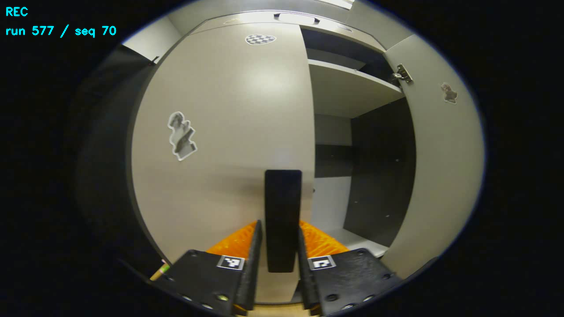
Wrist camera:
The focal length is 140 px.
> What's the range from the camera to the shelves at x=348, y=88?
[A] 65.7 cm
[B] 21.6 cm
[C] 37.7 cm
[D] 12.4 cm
B
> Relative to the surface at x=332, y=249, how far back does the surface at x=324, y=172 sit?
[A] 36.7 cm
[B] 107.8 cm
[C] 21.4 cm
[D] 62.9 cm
A
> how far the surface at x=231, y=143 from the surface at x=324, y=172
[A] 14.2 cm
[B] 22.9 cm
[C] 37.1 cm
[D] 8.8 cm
C
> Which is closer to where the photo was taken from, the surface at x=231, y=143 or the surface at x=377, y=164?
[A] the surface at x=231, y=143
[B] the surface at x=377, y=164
A
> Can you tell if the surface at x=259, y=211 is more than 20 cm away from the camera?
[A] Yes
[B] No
B
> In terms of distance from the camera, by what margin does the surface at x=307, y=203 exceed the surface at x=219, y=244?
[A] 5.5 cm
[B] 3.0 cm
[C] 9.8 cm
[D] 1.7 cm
A
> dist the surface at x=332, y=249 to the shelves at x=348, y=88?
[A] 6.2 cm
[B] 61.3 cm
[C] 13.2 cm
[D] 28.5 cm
D
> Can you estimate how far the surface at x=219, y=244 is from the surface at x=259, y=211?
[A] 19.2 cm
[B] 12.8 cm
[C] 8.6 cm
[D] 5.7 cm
D
